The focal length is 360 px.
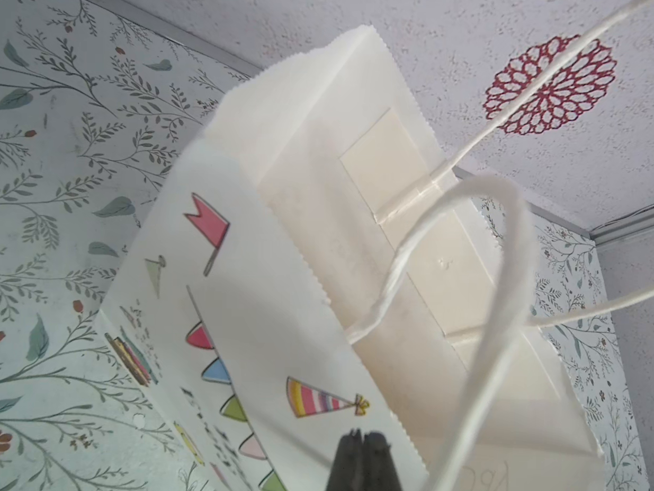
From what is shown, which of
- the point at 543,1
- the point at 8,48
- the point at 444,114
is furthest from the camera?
the point at 444,114

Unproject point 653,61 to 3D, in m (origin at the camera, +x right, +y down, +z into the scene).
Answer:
(0.431, -0.227, 0.428)

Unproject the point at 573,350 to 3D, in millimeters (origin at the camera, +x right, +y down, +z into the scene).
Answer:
(450, 179, 601)

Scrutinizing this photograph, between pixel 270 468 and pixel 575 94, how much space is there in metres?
0.590

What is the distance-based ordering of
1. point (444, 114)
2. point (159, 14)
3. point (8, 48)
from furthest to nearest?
point (444, 114), point (159, 14), point (8, 48)

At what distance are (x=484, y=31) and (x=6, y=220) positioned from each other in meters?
0.518

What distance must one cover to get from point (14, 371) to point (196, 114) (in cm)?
27.5

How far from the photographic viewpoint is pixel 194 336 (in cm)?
16.0

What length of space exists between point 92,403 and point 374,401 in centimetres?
28.4

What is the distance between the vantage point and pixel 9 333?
291 mm

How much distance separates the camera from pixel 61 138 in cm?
35.1

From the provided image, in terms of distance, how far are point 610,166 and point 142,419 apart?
0.786 metres

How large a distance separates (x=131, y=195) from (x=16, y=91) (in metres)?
0.124

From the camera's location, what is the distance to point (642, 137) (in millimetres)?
540

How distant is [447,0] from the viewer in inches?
15.70

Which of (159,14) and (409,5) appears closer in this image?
(409,5)

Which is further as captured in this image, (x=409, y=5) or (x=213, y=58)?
(x=213, y=58)

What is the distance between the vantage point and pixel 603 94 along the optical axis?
0.479 meters

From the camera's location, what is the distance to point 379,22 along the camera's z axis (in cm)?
43.1

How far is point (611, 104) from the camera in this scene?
0.492 metres

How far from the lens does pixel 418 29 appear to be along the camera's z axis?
1.426 feet

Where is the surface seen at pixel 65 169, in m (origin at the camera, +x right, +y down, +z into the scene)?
(-0.231, -0.064, 0.345)

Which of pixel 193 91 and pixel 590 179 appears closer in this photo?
pixel 193 91
